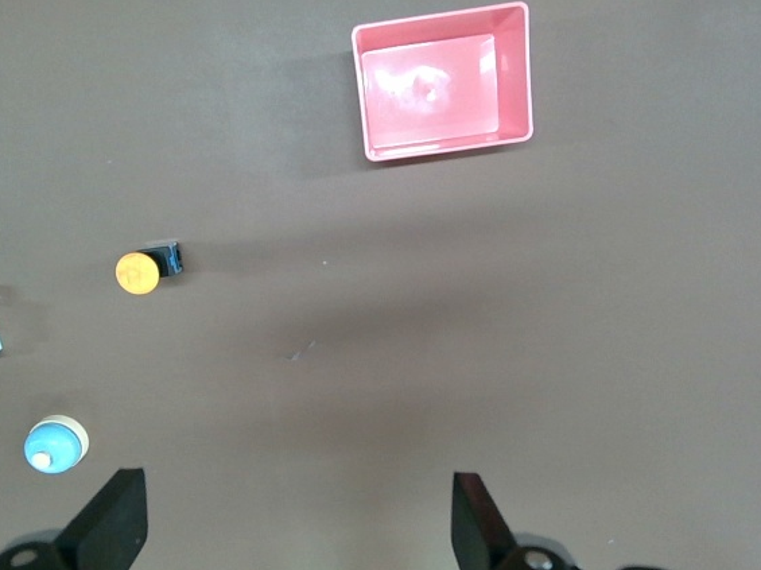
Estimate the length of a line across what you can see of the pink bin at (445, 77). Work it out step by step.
Physical span ≈ 15.3 cm
Edges: (360, 93), (528, 71)
Apparent span = √((528 - 360)² + (93 - 71)²) = 169 px
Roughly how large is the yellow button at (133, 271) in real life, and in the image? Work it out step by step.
Physical span ≈ 4.0 cm
Edges: (117, 263), (157, 283)
Apparent span = √((157 - 117)² + (283 - 263)²) = 45 px
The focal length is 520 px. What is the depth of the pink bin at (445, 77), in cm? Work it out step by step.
Depth = focal length × physical span / apparent span = 520 × 15.3 / 169 = 47.1 cm
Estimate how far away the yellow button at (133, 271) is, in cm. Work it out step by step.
Depth = focal length × physical span / apparent span = 520 × 4.0 / 45 = 46.2 cm
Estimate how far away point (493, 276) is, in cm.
55.2
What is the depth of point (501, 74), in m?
0.485
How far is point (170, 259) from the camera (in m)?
0.518
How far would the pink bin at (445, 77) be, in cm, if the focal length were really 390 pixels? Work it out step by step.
Depth = focal length × physical span / apparent span = 390 × 15.3 / 169 = 35.3 cm
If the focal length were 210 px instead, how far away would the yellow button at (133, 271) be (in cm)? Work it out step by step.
Depth = focal length × physical span / apparent span = 210 × 4.0 / 45 = 18.7 cm
